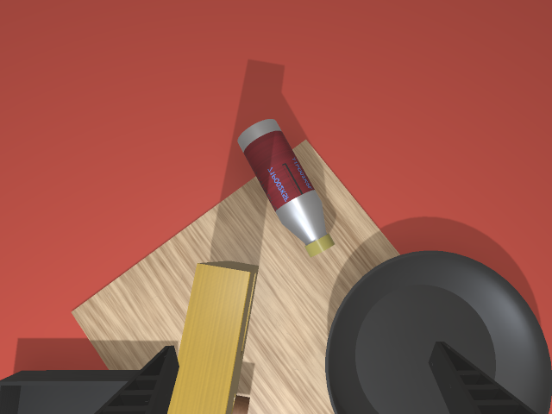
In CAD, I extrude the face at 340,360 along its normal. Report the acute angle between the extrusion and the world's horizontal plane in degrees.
57 deg.
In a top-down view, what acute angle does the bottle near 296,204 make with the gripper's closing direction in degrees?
62 deg.
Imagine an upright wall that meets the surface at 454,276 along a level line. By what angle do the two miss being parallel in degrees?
59 deg.
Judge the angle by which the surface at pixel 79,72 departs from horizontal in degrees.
0 deg.
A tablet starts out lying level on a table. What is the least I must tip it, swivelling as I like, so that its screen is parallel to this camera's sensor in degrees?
9 deg.
